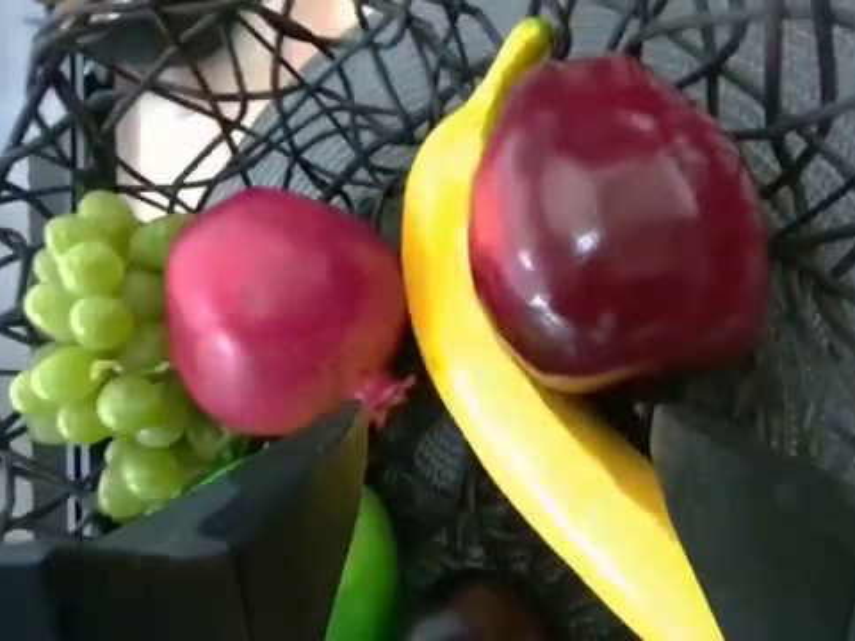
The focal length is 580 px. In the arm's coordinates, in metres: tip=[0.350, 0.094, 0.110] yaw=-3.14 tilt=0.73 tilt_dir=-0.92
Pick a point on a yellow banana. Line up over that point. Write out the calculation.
Yellow banana: pixel (570, 472)
Where the gripper would land: (589, 433)
Error right in the picture ≈ -0.005 m
Error up in the picture ≈ -0.010 m
Picture right, in the arm's axes = (cos(yaw), sin(yaw)) = (cos(-3.14), sin(-3.14)) = (-1.000, -0.002)
Picture up, in the arm's axes = (-sin(yaw), cos(yaw)) = (0.002, -1.000)
Move = error right × picture right + error up × picture up = -0.005 × (-1.000, -0.002) + (-0.010) × (0.002, -1.000) = (0.005, 0.010) m
Goal = tip + move = (0.350, 0.094) + (0.005, 0.010) = (0.355, 0.104) m
Distance to move = √(0.005² + 0.010²) = 0.011 m
Already lined up (within 0.02 m)? 0.011 < 0.02, so yes
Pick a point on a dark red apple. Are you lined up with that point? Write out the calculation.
Dark red apple: pixel (618, 239)
Where the gripper would land: (589, 433)
Error right in the picture ≈ 0.018 m
Error up in the picture ≈ 0.040 m
Picture right, in the arm's axes = (cos(yaw), sin(yaw)) = (cos(-3.14), sin(-3.14)) = (-1.000, -0.002)
Picture up, in the arm's axes = (-sin(yaw), cos(yaw)) = (0.002, -1.000)
Move = error right × picture right + error up × picture up = 0.018 × (-1.000, -0.002) + 0.040 × (0.002, -1.000) = (-0.018, -0.040) m
Goal = tip + move = (0.350, 0.094) + (-0.018, -0.040) = (0.332, 0.054) m
Distance to move = √((-0.018)² + (-0.040)²) = 0.044 m
Lined up (within 0.02 m)? 0.044 ≥ 0.02, so no
